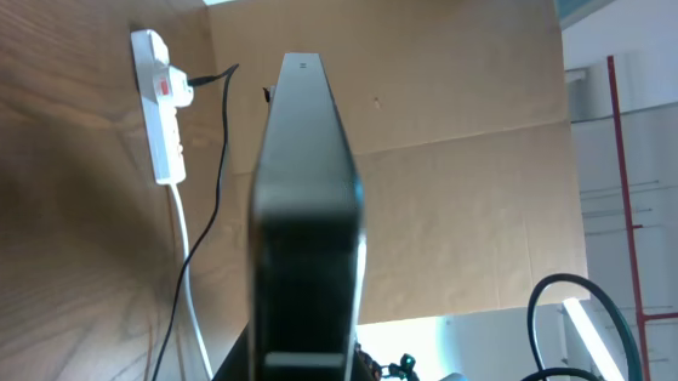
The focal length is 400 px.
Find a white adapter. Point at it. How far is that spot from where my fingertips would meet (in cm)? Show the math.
Where the fingertips would meet: at (289, 335), depth ~ 9.5 cm
White adapter: at (164, 89), depth ~ 50.6 cm
Ahead = object depth - fingertip depth = 50.6 - 9.5 = 41.1 cm
Right of the fingertips ~ -16.5 cm
Down from the fingertips ~ -17.1 cm
Total distance = sqrt(ahead**2 + right**2 + down**2) = sqrt(41.1**2 + (-16.5)**2 + (-17.1)**2) = 47.5 cm
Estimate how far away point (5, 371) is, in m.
0.26
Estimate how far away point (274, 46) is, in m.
0.94
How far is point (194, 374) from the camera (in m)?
0.57
